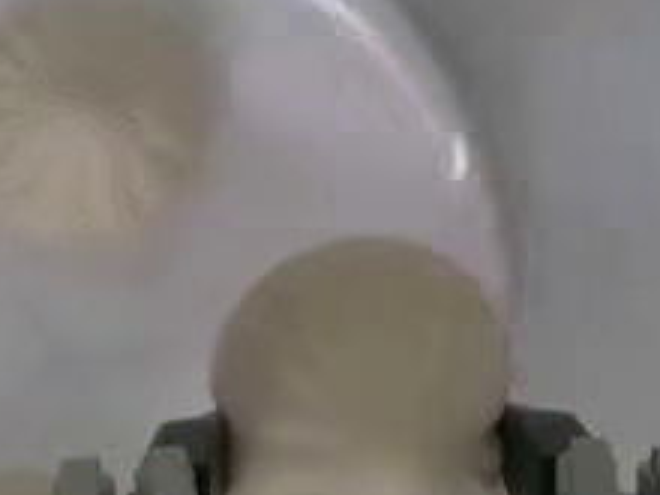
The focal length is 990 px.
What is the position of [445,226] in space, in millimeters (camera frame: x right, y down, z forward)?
(41, -7, 347)

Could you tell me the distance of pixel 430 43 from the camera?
358mm

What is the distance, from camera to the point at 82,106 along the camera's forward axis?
296 mm

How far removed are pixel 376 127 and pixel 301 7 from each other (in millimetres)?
48

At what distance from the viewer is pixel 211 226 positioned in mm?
341

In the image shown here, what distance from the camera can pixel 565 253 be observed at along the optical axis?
0.38 metres

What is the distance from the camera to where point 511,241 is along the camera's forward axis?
370 millimetres

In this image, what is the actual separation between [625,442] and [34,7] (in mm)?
268

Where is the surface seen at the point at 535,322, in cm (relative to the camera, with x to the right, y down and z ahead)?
(7.8, 2.8, 37.4)

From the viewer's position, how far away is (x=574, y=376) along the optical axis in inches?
14.91

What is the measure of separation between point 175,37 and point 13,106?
0.06 m

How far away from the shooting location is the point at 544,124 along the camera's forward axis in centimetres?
37.1

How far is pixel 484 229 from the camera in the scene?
34.4 cm

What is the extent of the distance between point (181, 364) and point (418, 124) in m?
0.12

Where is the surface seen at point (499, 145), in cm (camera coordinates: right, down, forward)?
(6.3, -3.8, 36.7)

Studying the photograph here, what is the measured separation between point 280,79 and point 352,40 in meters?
0.03

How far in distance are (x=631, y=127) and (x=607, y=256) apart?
51 mm

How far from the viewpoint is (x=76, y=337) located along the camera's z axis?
1.096 feet
